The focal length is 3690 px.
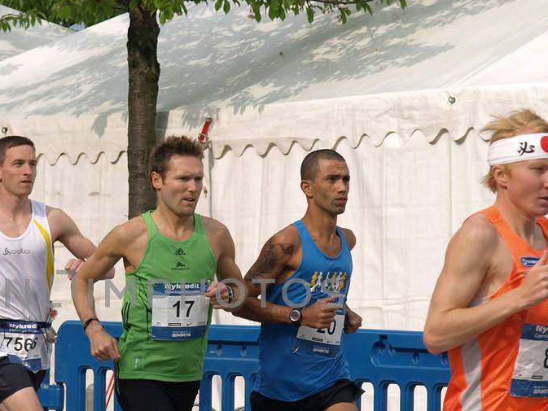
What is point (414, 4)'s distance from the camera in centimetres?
3068

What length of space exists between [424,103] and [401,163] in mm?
648

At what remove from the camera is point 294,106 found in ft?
88.6

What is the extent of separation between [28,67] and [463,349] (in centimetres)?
2436

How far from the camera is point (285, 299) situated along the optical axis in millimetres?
16943

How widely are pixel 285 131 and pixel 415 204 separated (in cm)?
158

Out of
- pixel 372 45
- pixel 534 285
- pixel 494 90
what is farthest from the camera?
pixel 372 45

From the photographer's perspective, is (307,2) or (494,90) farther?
(307,2)

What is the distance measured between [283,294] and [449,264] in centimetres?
528

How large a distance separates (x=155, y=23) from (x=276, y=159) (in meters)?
2.48

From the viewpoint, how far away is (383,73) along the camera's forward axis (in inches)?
1082

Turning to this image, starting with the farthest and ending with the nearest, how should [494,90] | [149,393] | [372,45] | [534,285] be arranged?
[372,45]
[494,90]
[149,393]
[534,285]

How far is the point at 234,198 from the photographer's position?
28.2 meters

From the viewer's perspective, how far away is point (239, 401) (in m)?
26.8

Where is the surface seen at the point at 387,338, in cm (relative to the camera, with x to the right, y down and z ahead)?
(57, 66, 1846)

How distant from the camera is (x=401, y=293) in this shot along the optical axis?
2633 cm

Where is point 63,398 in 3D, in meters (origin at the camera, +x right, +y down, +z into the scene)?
(-1.24, 1.13, 21.64)

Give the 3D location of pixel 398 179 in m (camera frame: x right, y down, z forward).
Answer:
(0.88, -0.18, 26.08)

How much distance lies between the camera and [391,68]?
2762 centimetres

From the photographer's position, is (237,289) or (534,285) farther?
(237,289)

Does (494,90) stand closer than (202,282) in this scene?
No

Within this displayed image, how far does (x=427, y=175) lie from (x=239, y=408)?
565cm

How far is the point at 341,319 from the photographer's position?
55.7 ft
